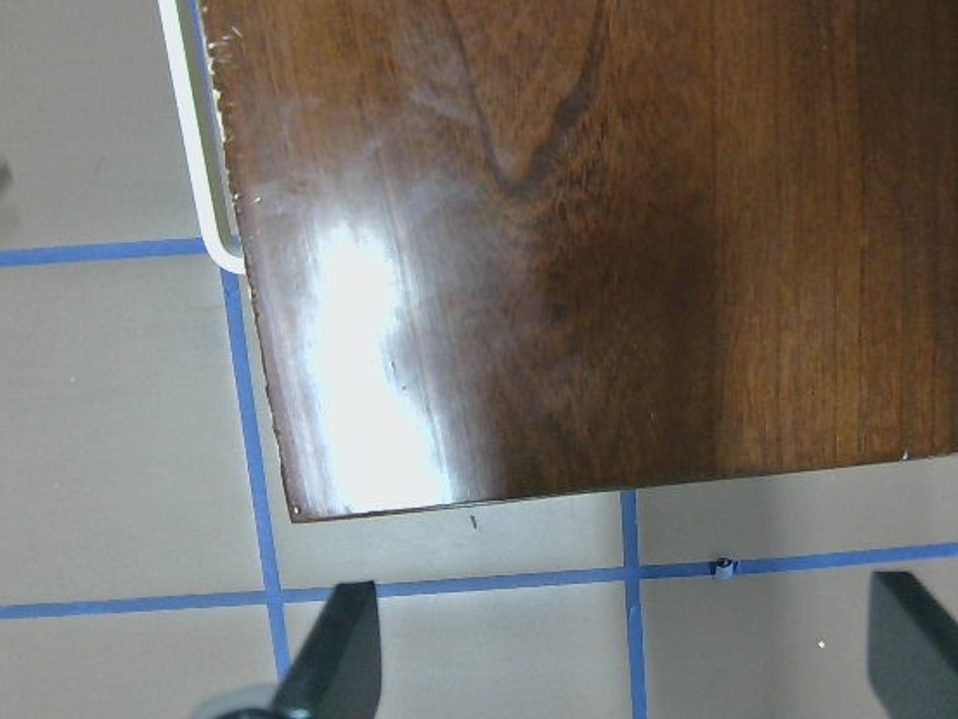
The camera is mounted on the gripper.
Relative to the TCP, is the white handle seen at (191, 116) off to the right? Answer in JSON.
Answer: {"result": false}
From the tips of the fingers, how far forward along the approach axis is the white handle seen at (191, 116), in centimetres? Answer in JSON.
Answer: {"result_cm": 18.6}
